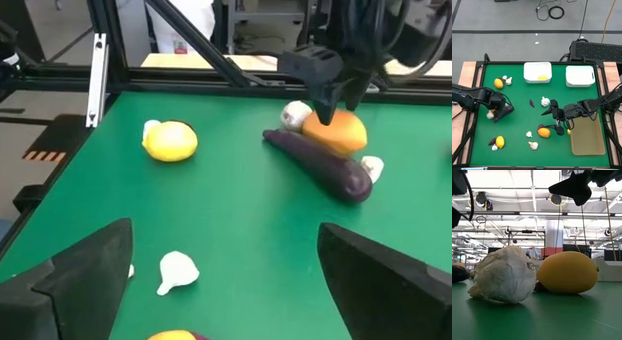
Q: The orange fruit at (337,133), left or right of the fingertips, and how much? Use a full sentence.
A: Compared with the fingertips, the orange fruit at (337,133) sits off to the side by 6.3 inches to the right.
